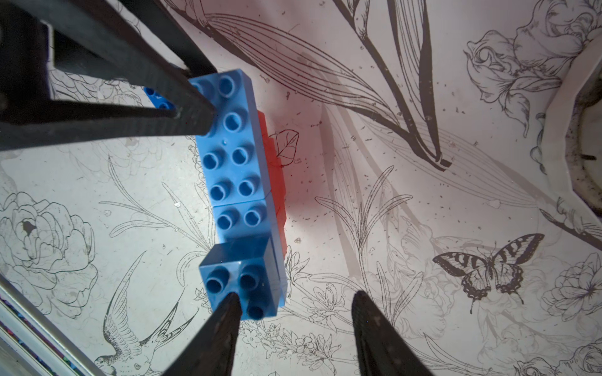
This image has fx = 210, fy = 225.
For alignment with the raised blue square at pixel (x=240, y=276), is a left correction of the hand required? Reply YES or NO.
YES
